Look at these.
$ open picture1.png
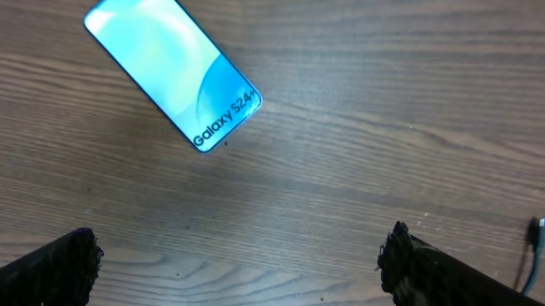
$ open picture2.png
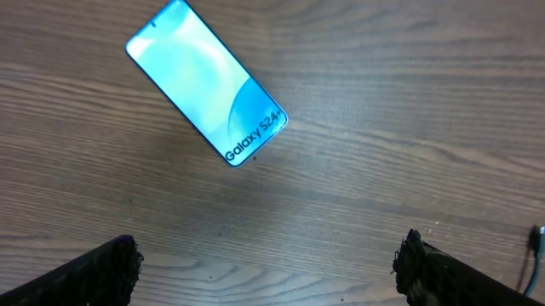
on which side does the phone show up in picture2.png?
left
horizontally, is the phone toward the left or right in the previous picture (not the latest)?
left
